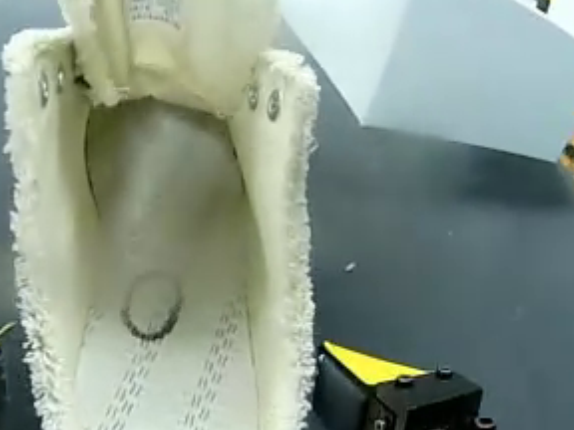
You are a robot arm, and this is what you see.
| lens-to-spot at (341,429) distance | 98 millimetres |
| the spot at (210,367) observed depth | 141 millimetres |
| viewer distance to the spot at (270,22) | 130 millimetres |
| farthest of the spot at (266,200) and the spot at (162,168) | the spot at (162,168) |
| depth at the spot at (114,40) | 142 millimetres |
